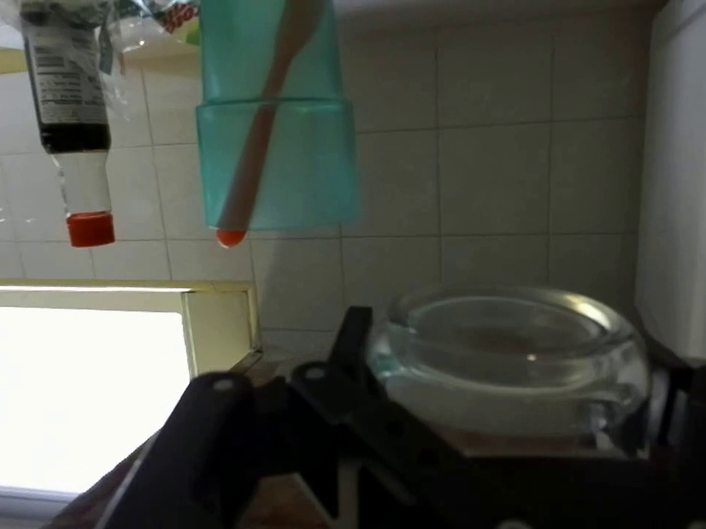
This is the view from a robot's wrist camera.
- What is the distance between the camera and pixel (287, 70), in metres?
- About 0.284 m
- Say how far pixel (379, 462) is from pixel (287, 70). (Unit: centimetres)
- About 23.8 cm
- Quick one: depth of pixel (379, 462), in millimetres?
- About 92 mm
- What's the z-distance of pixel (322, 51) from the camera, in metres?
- About 0.290 m
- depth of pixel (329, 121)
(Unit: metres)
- About 0.294 m
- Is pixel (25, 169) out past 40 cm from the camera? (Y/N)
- Y
